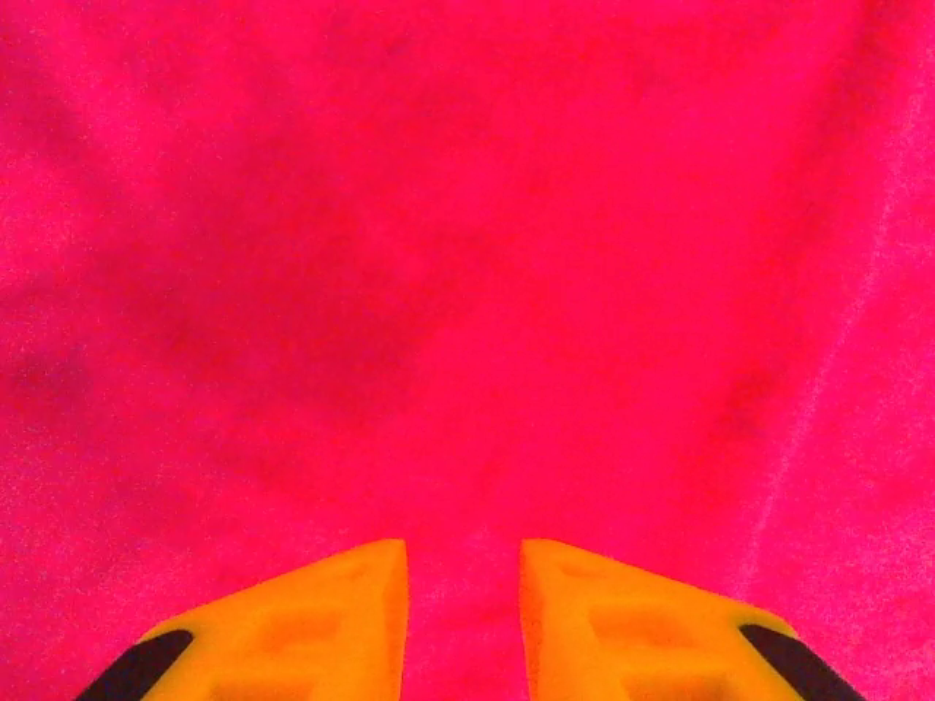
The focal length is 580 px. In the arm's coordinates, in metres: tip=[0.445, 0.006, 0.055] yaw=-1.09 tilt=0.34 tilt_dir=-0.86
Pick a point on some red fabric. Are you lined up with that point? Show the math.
Red fabric: pixel (462, 278)
Where the gripper would land: (416, 472)
Error right in the picture ≈ 0.010 m
Error up in the picture ≈ 0.040 m
Picture right, in the arm's axes = (cos(yaw), sin(yaw)) = (cos(-1.09), sin(-1.09)) = (0.462, -0.887)
Picture up, in the arm's axes = (-sin(yaw), cos(yaw)) = (0.887, 0.462)
Move = error right × picture right + error up × picture up = 0.010 × (0.462, -0.887) + 0.040 × (0.887, 0.462) = (0.040, 0.010) m
New position = tip + move = (0.445, 0.006) + (0.040, 0.010) = (0.485, 0.016) m
Distance to move = √(0.040² + 0.010²) = 0.041 m
Lined up (within 0.02 m)? 0.041 ≥ 0.02, so no
